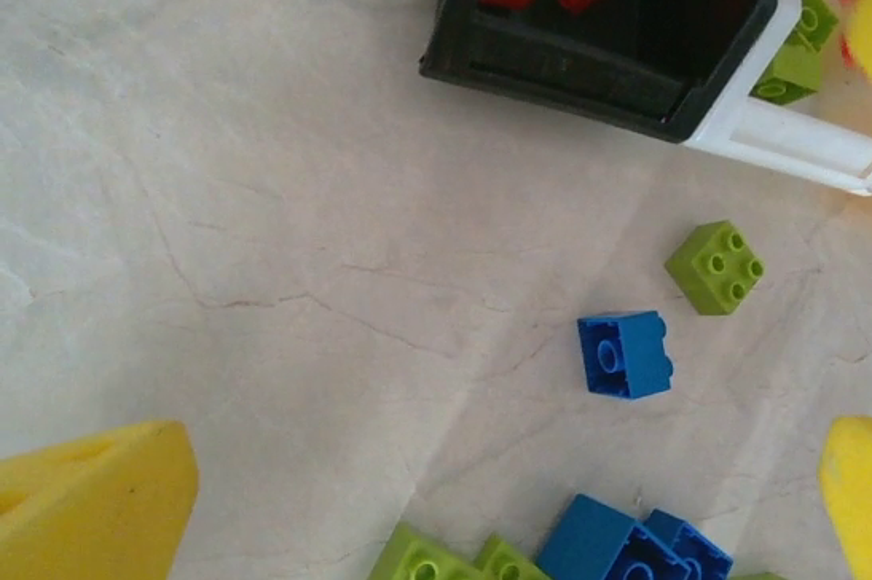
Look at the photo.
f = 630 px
(1) Which way along the image's horizontal axis does the blue brick at <624, 354> need to go to meet the white bin at <797, 142>? Reply with left or right.
Solution: right
(2) OK, so which way does the lone lime brick at <714, 266> need to be slid to line up with the gripper, left or right in this view?
Solution: left
(3) Would going 9 cm forward leave the gripper's fingertips short of the blue brick at <624, 354>?
Solution: yep
(4) If the robot picked up the blue brick at <624, 354>, which way would it have to carry it in the image to reach the lone lime brick at <714, 266>, down or up?
Solution: up
(5) Which way does the lone lime brick at <714, 266> have to go in the picture to reach the white bin at <797, 142>? Up or down?
Solution: up
